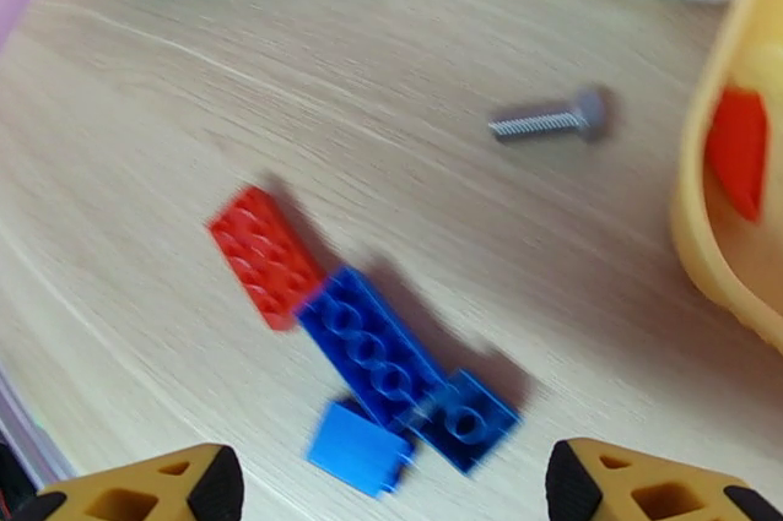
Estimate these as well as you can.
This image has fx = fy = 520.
**Question:** After mirroring the image left-to-right, on which side of the gripper, right or left, would the silver screw located at column 583, row 115 sit?
A: left
B: right
**Answer:** A

**Question:** Which way in the image would the red lego located at column 263, row 250 need to slide to cover the long blue lego located at column 389, row 372, right or left?
A: left
B: right
**Answer:** B

**Question:** Which would a vertical shutter slit moving right-to-left across the frame expose first, the silver screw located at column 583, row 115 or the long blue lego located at column 389, row 372?
A: the silver screw
B: the long blue lego
**Answer:** A

**Question:** Sweeping your gaze up the frame from its lower edge, which would you notice first, the red lego located at column 263, row 250 or the long blue lego located at column 389, row 372?
A: the red lego
B: the long blue lego
**Answer:** B

**Question:** To spot the red lego located at column 263, row 250 near the end of an edge-to-edge sweep of the photo, should the sweep begin at the right or left edge?
A: right
B: left
**Answer:** A

**Question:** If this photo were rotated 180 degrees, which would then sit nearer the top edge, the red lego located at column 263, row 250 or the long blue lego located at column 389, row 372?
A: the red lego
B: the long blue lego
**Answer:** B

